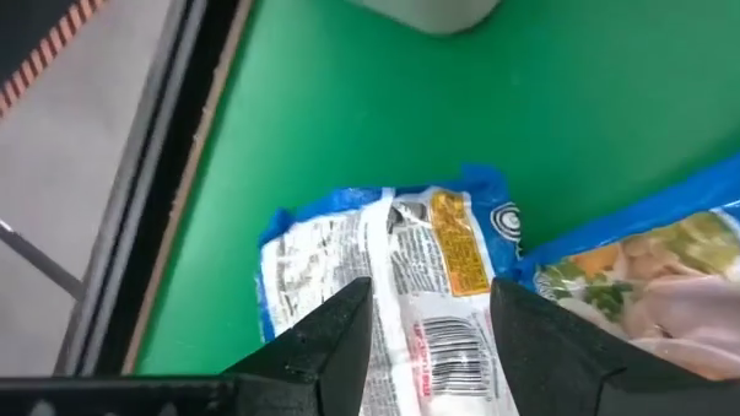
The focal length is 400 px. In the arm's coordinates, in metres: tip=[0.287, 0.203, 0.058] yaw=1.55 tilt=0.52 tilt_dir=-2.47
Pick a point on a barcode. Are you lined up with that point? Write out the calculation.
Barcode: at (433, 346)
Where the gripper would land: (457, 282)
Error right in the picture ≈ -0.010 m
Error up in the picture ≈ -0.023 m
Picture right, in the arm's axes = (cos(yaw), sin(yaw)) = (cos(1.55), sin(1.55)) = (0.021, 1.000)
Picture up, in the arm's axes = (-sin(yaw), cos(yaw)) = (-1.000, 0.021)
Move = error right × picture right + error up × picture up = -0.010 × (0.021, 1.000) + (-0.023) × (-1.000, 0.021) = (0.023, -0.010) m
Goal = tip + move = (0.287, 0.203) + (0.023, -0.010) = (0.310, 0.193) m
Length of the move = √(0.023² + (-0.010)²) = 0.025 m
Lined up (within 0.02 m)? 0.025 ≥ 0.02, so no
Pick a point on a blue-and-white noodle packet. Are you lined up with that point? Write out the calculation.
Blue-and-white noodle packet: at (416, 271)
Where the gripper would land: (457, 282)
Error right in the picture ≈ -0.015 m
Error up in the picture ≈ 0.004 m
Picture right, in the arm's axes = (cos(yaw), sin(yaw)) = (cos(1.55), sin(1.55)) = (0.021, 1.000)
Picture up, in the arm's axes = (-sin(yaw), cos(yaw)) = (-1.000, 0.021)
Move = error right × picture right + error up × picture up = -0.015 × (0.021, 1.000) + 0.004 × (-1.000, 0.021) = (-0.004, -0.015) m
Goal = tip + move = (0.287, 0.203) + (-0.004, -0.015) = (0.283, 0.188) m
Length of the move = √((-0.004)² + (-0.015)²) = 0.016 m
Lined up (within 0.02 m)? 0.016 < 0.02, so yes
